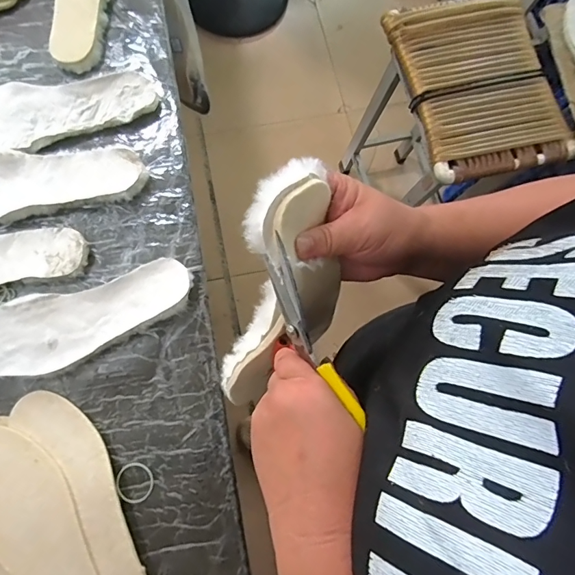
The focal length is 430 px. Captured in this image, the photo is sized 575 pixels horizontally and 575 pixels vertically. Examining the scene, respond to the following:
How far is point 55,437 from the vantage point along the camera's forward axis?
476mm

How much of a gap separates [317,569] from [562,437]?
14.2cm

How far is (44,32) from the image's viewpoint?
0.571 meters

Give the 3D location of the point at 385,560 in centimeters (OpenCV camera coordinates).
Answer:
(4.6, 13.1, 22.2)

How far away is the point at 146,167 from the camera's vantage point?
1.798 feet

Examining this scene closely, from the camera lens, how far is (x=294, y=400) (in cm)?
27.2

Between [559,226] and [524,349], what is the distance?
109mm

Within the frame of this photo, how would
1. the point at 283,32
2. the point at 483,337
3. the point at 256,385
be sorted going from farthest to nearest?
1. the point at 283,32
2. the point at 256,385
3. the point at 483,337

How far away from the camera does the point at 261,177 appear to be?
1.440 meters

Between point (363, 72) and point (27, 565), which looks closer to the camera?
point (27, 565)

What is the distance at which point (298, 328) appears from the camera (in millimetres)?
292

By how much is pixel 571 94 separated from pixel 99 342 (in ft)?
3.177

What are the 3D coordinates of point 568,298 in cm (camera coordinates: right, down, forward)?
(14.0, 0.4, 23.0)

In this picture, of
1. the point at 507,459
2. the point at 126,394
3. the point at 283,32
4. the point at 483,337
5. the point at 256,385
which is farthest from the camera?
the point at 283,32

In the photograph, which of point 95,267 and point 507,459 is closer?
point 507,459

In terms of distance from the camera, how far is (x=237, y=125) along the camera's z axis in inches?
55.10

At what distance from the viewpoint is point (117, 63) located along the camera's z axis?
57.3 cm

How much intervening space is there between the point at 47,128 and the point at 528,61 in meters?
0.900

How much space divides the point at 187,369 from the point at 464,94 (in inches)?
29.29

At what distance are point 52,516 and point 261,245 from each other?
1.323 ft

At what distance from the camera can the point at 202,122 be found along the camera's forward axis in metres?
1.359

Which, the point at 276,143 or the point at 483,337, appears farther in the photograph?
the point at 276,143

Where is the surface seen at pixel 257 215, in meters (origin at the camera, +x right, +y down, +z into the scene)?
(-0.020, -0.046, 0.262)
